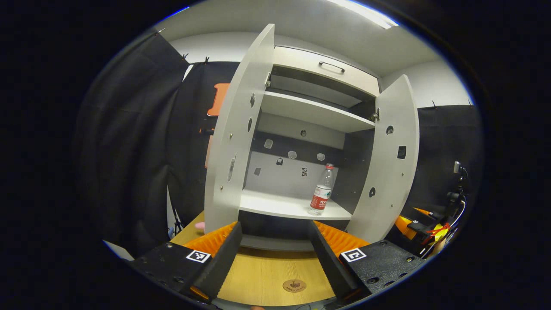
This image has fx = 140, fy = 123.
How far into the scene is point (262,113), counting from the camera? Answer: 69.1 cm
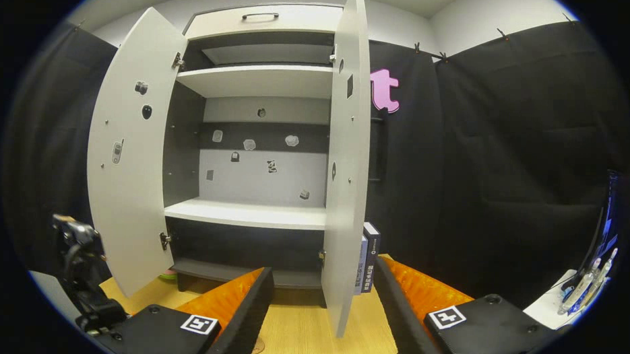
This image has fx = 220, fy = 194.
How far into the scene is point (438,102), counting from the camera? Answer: 105.0 cm
